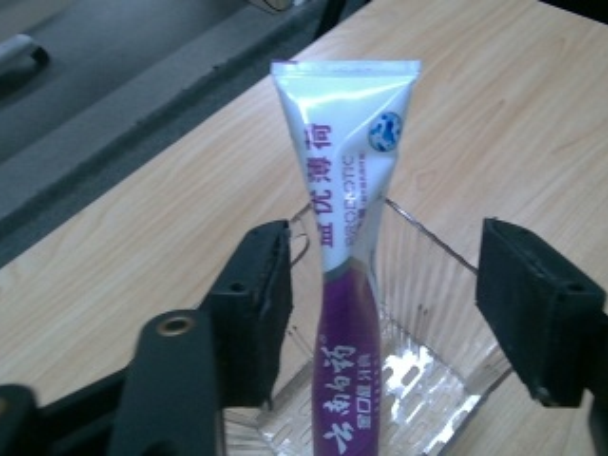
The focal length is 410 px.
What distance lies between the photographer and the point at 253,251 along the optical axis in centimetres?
8.8

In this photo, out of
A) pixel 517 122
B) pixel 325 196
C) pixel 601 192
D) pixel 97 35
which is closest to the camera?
pixel 325 196

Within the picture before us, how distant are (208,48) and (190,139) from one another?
1.249 meters

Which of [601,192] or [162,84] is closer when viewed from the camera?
[601,192]

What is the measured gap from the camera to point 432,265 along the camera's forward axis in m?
0.154

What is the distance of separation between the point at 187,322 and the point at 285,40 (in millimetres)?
1485

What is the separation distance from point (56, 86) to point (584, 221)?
1.679m

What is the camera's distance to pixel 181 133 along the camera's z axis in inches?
49.48

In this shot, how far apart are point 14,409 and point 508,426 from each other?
0.217 meters

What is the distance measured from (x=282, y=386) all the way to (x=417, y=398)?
0.242 ft

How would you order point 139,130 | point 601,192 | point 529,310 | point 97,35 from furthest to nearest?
point 97,35
point 139,130
point 601,192
point 529,310

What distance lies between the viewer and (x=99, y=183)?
1.214 metres

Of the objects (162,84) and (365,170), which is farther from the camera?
(162,84)

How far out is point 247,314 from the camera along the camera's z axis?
0.073 meters

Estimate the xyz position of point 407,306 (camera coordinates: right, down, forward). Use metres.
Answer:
(0.052, 0.040, 0.204)

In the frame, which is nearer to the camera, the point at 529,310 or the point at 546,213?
the point at 529,310

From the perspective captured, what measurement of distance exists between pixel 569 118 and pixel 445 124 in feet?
0.302

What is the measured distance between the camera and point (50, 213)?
1188 mm

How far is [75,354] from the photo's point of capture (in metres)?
0.271

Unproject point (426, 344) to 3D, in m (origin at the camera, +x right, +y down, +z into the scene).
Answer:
(0.069, 0.066, 0.226)

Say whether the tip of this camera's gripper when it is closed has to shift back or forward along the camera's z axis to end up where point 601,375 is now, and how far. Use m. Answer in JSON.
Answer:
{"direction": "back", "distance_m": 0.049}

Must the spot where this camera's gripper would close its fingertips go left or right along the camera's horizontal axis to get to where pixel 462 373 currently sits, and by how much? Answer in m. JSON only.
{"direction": "right", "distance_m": 0.064}

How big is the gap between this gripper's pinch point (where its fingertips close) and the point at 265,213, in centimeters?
19.4

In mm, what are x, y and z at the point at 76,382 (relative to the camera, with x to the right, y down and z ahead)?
(-136, 94, 261)

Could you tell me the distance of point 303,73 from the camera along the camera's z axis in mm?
110

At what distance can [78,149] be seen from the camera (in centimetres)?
130.0

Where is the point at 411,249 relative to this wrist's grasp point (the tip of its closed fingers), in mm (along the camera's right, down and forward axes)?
(22, 1, 46)
